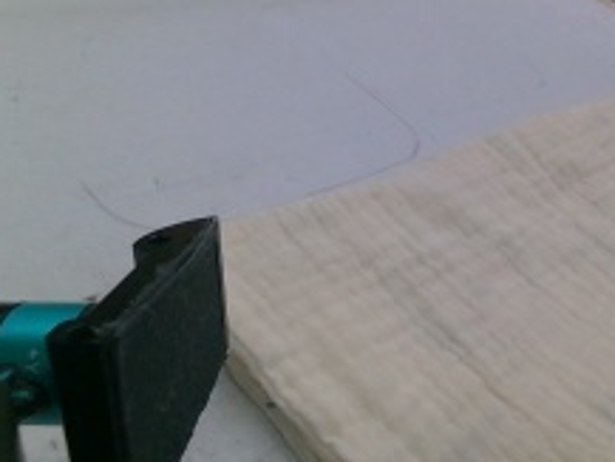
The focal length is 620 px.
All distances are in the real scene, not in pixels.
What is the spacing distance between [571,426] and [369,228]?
0.310 ft

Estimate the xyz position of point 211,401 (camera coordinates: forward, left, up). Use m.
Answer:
(0.165, 0.024, -0.044)

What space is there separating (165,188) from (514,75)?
0.758ft

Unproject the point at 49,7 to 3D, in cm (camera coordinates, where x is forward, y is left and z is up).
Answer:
(31.8, 12.5, 11.0)

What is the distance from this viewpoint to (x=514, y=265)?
0.731ft

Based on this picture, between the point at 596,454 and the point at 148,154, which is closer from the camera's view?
the point at 596,454

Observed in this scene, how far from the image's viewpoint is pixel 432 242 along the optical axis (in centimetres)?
22.5

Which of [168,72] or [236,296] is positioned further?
[168,72]

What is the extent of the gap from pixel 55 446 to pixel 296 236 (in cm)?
10.0

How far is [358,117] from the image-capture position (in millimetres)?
286

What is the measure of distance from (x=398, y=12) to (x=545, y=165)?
175mm

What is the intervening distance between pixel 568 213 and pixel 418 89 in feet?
0.356

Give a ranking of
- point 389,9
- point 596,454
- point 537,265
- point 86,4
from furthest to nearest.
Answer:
1. point 389,9
2. point 86,4
3. point 537,265
4. point 596,454

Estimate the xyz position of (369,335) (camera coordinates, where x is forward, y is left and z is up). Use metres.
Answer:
(0.187, -0.019, -0.032)

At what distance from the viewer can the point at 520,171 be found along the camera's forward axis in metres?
0.267

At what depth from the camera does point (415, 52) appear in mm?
354

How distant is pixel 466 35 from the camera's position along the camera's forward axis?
15.35 inches

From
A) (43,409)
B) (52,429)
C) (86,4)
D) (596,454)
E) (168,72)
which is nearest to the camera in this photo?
(43,409)

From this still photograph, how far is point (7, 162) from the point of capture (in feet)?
0.733

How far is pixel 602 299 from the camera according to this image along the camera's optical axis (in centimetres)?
21.6

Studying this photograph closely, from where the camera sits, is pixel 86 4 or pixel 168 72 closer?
pixel 168 72

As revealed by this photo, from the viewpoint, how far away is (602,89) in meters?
0.364

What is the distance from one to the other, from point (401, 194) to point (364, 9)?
19.5 cm
